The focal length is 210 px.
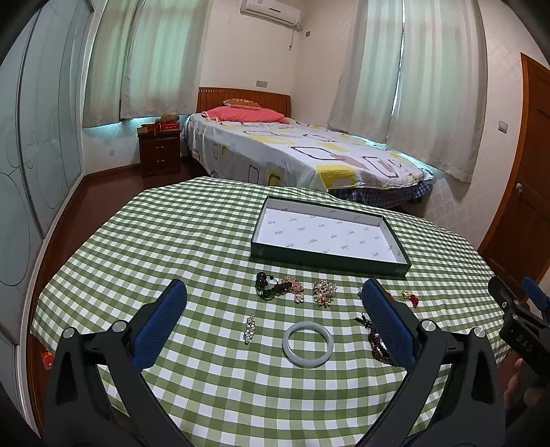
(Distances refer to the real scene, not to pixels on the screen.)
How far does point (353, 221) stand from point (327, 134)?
5.324 ft

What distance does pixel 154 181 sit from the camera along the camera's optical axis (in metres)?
1.859

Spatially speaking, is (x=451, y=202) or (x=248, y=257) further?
(x=451, y=202)

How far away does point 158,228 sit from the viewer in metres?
0.425

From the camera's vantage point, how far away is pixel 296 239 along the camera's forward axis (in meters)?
0.456

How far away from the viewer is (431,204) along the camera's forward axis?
1.525 metres

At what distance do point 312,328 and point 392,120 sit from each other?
6.757 ft

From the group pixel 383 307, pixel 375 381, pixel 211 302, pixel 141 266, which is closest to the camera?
pixel 383 307

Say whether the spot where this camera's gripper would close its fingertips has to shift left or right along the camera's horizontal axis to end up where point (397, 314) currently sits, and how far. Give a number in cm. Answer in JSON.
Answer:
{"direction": "right", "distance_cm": 5.4}

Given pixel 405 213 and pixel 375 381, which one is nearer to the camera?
pixel 375 381

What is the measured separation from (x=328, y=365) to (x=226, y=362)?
5.11 inches

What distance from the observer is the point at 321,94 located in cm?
228.3

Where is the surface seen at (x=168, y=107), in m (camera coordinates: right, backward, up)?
(-1.185, -1.899, 1.287)

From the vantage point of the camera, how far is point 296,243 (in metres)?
0.445

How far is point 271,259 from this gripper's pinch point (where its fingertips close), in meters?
0.263

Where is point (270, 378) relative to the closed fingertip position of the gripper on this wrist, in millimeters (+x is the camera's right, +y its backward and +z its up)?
(-5, -73, -151)

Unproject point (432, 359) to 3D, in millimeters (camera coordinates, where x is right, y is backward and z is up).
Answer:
(54, -45, -47)

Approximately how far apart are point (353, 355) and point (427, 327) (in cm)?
22.8

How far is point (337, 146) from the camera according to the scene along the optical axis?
129.6cm

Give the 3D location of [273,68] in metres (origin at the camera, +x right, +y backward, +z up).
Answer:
(-0.027, -2.395, 2.144)

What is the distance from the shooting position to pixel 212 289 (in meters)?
0.315

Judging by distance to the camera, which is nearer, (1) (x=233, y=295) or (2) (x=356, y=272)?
(1) (x=233, y=295)

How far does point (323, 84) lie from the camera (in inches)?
86.65

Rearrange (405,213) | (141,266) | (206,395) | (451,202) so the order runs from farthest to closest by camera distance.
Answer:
(405,213)
(451,202)
(141,266)
(206,395)

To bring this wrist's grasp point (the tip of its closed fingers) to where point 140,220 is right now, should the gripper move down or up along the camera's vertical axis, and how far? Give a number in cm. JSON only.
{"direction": "up", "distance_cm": 3.8}

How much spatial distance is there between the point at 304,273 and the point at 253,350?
6.85 inches

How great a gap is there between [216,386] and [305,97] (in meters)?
3.055
